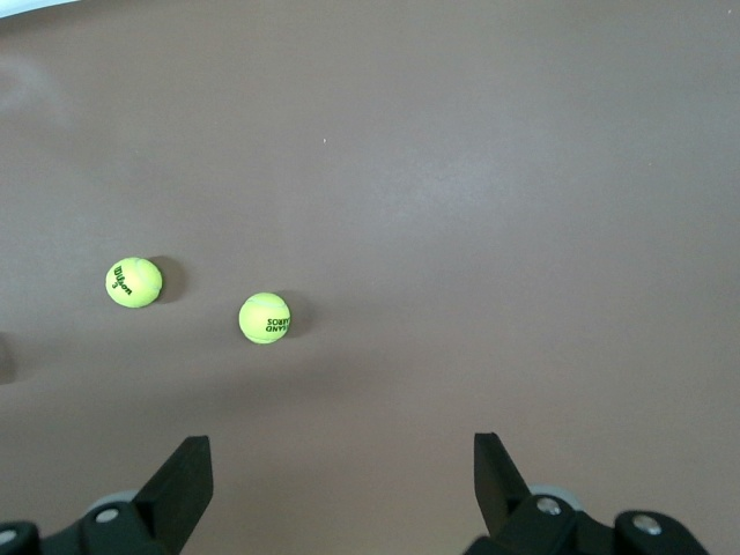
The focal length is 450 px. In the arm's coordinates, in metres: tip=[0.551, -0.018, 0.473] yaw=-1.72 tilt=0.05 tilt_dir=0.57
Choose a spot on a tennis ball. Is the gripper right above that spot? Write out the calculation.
Tennis ball: at (263, 315)
Spot straight below the gripper: (373, 295)
Gap right in the picture ≈ -0.143 m
Gap up in the picture ≈ -0.018 m
Picture right, in the arm's axes = (cos(yaw), sin(yaw)) = (cos(-1.72), sin(-1.72)) = (-0.149, -0.989)
Picture up, in the arm's axes = (-sin(yaw), cos(yaw)) = (0.989, -0.149)
Move = gap right × picture right + gap up × picture up = -0.143 × (-0.149, -0.989) + (-0.018) × (0.989, -0.149) = (0.004, 0.144) m
Goal = tip + move = (0.551, -0.018) + (0.004, 0.144) = (0.555, 0.126) m
Distance to move = √(0.004² + 0.144²) = 0.144 m
Lined up (within 0.02 m)? 0.144 ≥ 0.02, so no
